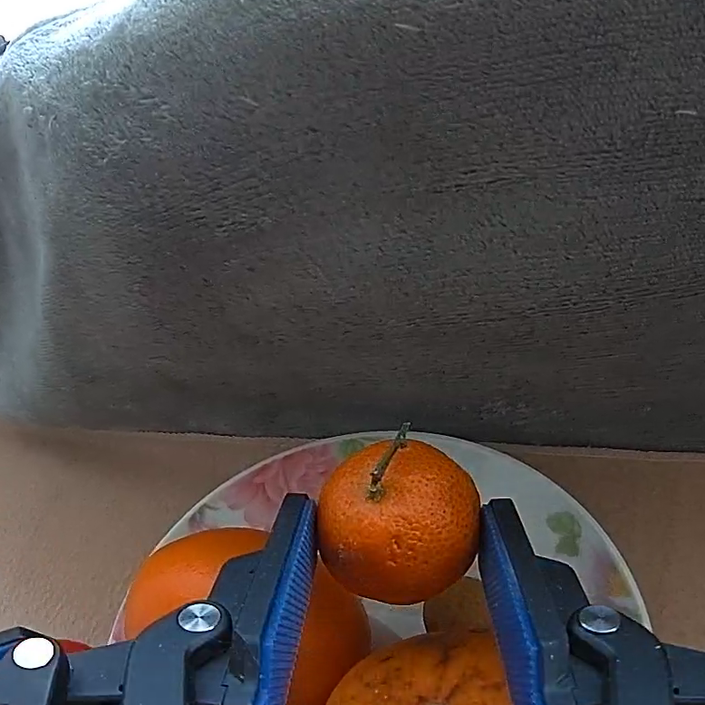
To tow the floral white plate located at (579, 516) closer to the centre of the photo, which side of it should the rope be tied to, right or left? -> Left
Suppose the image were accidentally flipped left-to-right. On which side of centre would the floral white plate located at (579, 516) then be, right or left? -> Left
